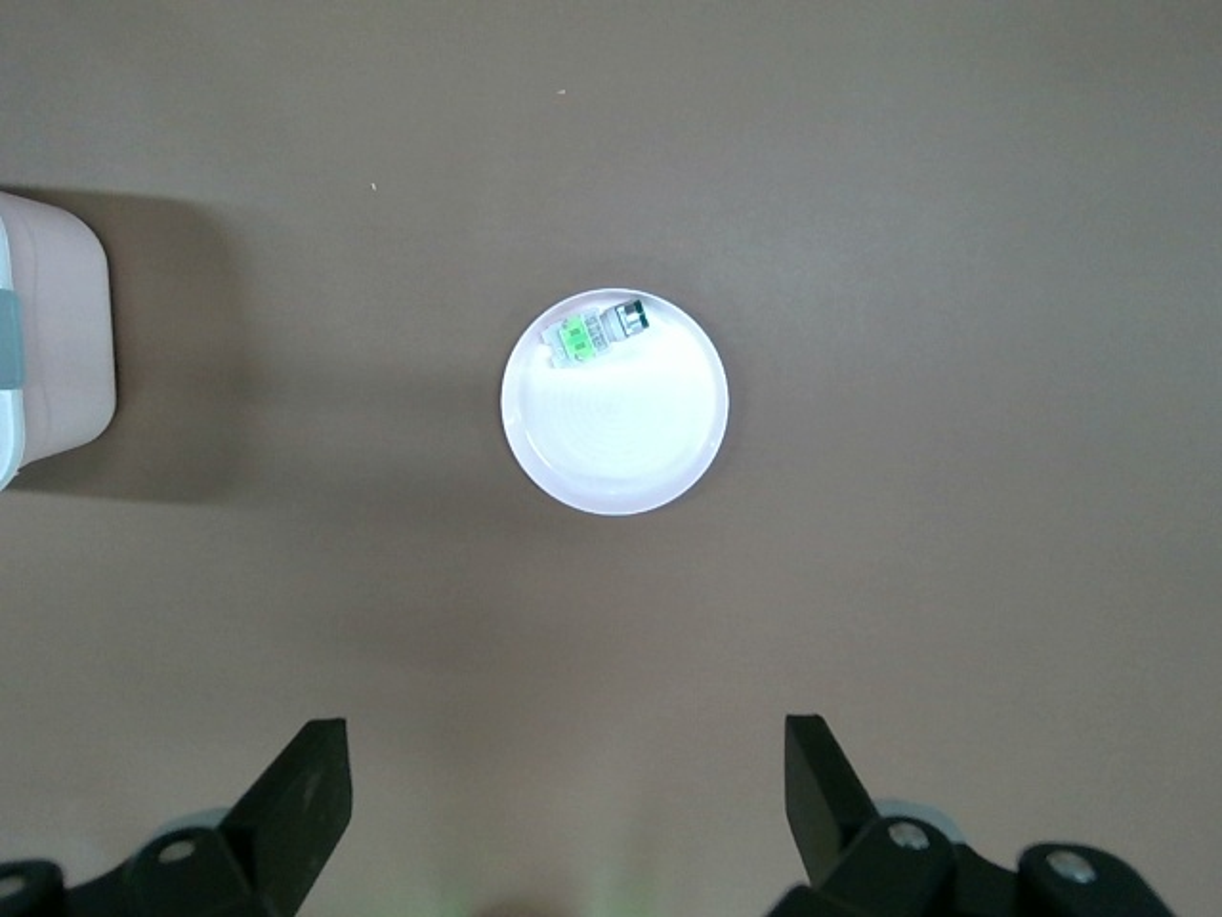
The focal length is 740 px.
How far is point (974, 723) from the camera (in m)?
0.661
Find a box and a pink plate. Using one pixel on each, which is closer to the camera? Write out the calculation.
Box: pixel (50, 327), depth ≈ 53.2 cm
Pink plate: pixel (631, 449), depth ≈ 62.3 cm
Comparison: 53.2 < 62.3
Closer: box
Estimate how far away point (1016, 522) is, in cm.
62.4
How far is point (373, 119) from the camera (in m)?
0.582
